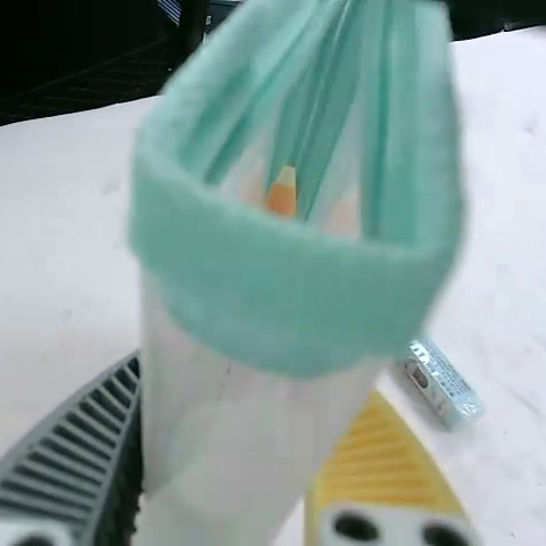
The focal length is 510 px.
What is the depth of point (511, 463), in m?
0.23
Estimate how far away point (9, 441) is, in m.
0.24
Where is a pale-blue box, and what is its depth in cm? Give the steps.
Position in the image: (440, 383)
Endpoints: (423, 396), (456, 371)
Apparent size = √((456 − 423)² + (396 − 371)²) = 41 px
Actual size ≈ 2.0 cm
Depth = focal length × actual size / apparent size = 510 × 2.0 / 41 = 24.9 cm
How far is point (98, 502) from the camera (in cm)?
8.3
